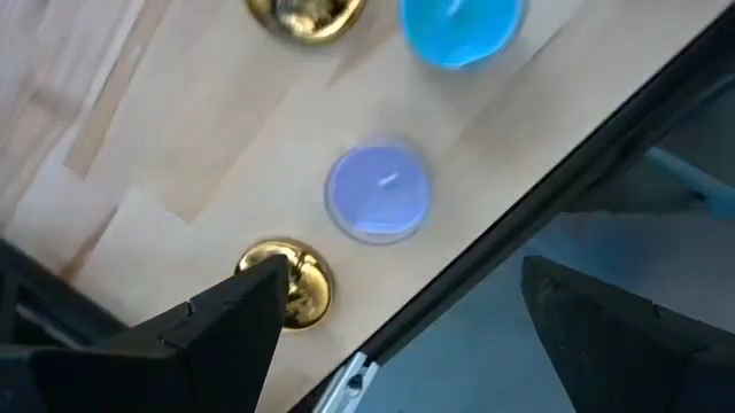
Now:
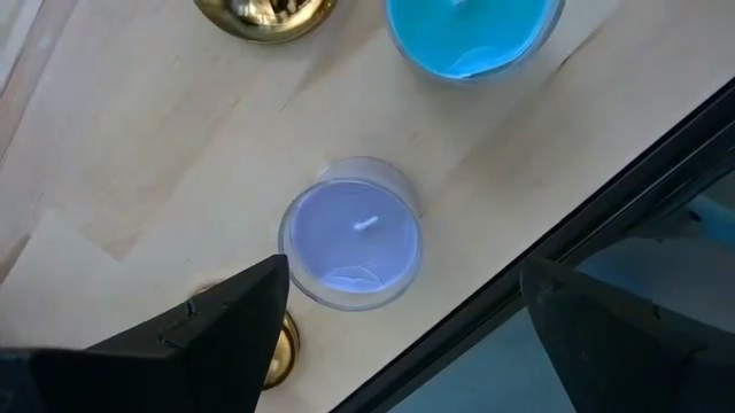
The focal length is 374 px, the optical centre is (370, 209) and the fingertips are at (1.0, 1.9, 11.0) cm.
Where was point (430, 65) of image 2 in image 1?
[433, 58]
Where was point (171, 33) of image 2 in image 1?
[233, 41]
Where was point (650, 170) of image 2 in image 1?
[608, 138]
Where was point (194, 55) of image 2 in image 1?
[250, 57]
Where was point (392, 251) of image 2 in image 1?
[408, 203]
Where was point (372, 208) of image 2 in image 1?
[394, 166]
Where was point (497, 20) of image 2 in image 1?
[481, 24]
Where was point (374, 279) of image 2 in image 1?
[395, 223]
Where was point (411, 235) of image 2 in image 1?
[422, 191]
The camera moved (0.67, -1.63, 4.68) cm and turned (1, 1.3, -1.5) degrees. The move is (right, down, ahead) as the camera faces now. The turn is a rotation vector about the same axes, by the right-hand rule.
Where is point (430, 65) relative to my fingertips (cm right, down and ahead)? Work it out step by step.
In image 1: (433, 58)
Lens distortion: small
Corrected for the turn = (433, 58) rotated by (-1, -1.3, 1.5) degrees = (428, 68)
Parallax in y = 68 - 65 = 3 px, too small to triangulate
Estimated depth ~ 11.6 cm
Right of the camera = (x - centre x) * depth / focal length = (430 - 370) * 11.6 / 374 = 1.9 cm
Down from the camera = (y - centre y) * depth / focal length = (65 - 209) * 11.6 / 374 = -4.5 cm
Offset = (right, down, depth) - fingertips = (1.9, -4.5, 11.6) - (1.0, 1.9, 11.0) = (0.9, -6.4, 0.6) cm
Between the fingers? no
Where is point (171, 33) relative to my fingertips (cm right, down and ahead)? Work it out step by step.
In image 1: (233, 41)
Lens distortion: small
Corrected for the turn = (233, 41) rotated by (-1, -1.3, 1.5) degrees = (229, 44)
Parallax in x = 229 - 171 = 58 px
Pixels from centre = 229 - 370 = -141 px
Depth = (focal length * move right - pixels from centre * move ahead) / parallax = (374 * 0.67 - (-141) * 4.68) / 58 = (250.58 - (-659.88)) / 58 = 910.46 / 58 = 15.7 cm
Right of the camera = (x - centre x) * depth / focal length = (171 - 370) * 15.7 / 374 = -8.4 cm
Down from the camera = (y - centre y) * depth / focal length = (33 - 209) * 15.7 / 374 = -7.4 cm
Offset = (right, down, depth) - fingertips = (-8.4, -7.4, 15.7) - (1.0, 1.9, 11.0) = (-9.4, -9.3, 4.7) cm
Between the fingers? no
